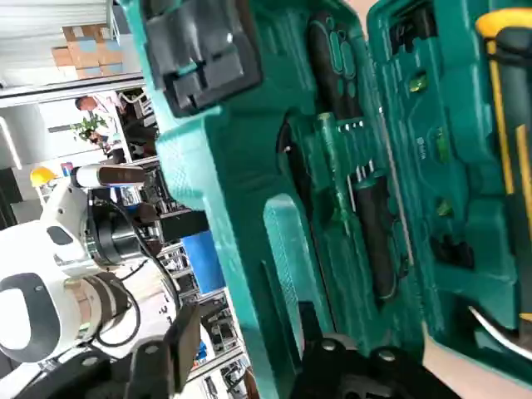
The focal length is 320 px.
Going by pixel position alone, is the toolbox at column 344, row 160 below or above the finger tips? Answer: The toolbox at column 344, row 160 appears above the finger tips in the image.
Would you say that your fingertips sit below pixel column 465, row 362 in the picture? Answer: No.
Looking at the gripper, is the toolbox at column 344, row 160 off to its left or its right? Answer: I'd say right.
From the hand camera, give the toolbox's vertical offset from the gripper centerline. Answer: It's 7 centimeters up.
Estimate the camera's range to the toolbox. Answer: It's 20 centimeters away.
